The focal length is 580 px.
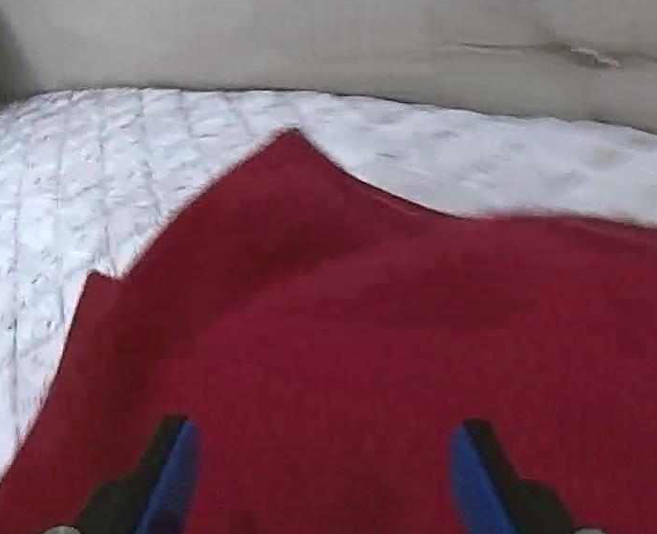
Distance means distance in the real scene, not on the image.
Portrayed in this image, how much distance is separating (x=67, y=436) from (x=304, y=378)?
7.5 centimetres

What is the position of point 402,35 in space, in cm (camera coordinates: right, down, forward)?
(4.1, -12.8, 30.0)

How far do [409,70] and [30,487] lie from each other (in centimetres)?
27.7

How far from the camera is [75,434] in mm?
158

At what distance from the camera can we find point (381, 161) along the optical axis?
291 mm

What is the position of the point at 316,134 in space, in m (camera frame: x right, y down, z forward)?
(-0.007, -0.074, 0.319)

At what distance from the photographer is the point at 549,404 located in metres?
0.148

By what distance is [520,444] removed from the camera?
141 millimetres

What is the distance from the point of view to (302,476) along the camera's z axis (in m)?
0.146

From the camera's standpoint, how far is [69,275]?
288mm

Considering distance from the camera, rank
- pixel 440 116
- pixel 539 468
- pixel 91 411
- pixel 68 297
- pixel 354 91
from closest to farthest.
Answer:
pixel 539 468
pixel 91 411
pixel 68 297
pixel 440 116
pixel 354 91

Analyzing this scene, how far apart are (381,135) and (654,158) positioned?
0.484 ft

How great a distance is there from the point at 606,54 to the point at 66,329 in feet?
0.996

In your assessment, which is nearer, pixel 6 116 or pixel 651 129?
pixel 651 129

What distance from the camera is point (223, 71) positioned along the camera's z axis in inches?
15.12

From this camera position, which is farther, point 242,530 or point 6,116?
point 6,116

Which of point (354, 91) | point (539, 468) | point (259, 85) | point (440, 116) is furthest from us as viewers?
point (259, 85)

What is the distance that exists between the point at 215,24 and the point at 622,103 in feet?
0.847

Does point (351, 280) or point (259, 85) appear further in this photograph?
point (259, 85)

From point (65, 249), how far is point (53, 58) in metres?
0.259

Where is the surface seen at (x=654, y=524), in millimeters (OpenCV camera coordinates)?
(83, 64, 119)

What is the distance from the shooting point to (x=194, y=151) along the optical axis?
33.6cm

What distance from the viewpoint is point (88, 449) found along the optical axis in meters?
0.155
